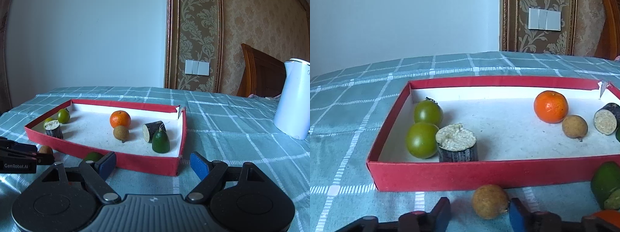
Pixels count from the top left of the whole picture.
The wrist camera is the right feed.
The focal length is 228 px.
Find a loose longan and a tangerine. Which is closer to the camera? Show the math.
Loose longan: pixel (489, 202), depth ≈ 15.2 cm
Tangerine: pixel (551, 106), depth ≈ 25.4 cm
Comparison: 15.2 < 25.4
Closer: loose longan
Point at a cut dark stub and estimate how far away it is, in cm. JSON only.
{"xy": [457, 147], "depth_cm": 18.0}
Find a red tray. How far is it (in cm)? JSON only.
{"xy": [518, 171], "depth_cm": 17.0}
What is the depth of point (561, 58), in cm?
57.6
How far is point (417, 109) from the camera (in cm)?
23.9
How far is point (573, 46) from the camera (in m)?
0.925
